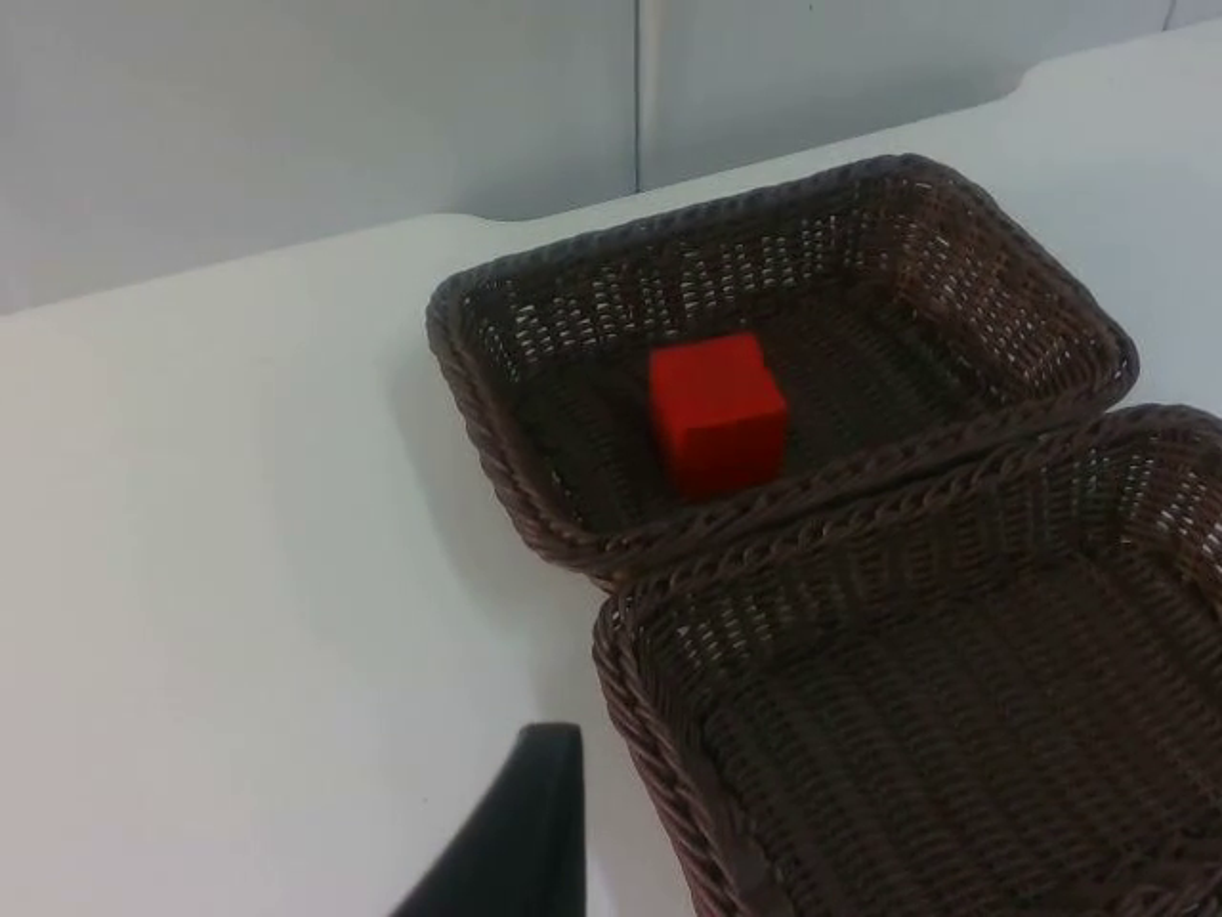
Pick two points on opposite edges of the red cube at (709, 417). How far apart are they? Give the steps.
Physical size ≈ 5.9 cm
Edges: (655, 431), (782, 399)
Size in pixels = √((782 − 655)² + (431 − 399)²) = 131 px
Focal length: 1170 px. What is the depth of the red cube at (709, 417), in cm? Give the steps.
Distance from the camera = focal length × physical size / size in pixels = 1170 × 5.9 / 131 = 52.7 cm
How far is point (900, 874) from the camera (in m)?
0.434
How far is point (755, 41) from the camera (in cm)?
70.8
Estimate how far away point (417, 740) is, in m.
0.484
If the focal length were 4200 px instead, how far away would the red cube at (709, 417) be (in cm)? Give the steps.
Distance from the camera = focal length × physical size / size in pixels = 4200 × 5.9 / 131 = 189.2 cm
